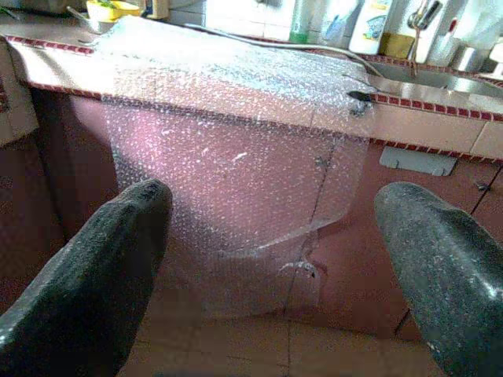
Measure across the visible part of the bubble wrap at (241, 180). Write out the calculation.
Real size ≈ 46.8 cm
Opposite edges: (114, 155), (350, 202)
Size in pixels = sqrt((350 - 114)^2 + (202 - 155)^2) = 241 px
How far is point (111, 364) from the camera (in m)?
0.06
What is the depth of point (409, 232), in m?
0.08
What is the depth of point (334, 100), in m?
0.52
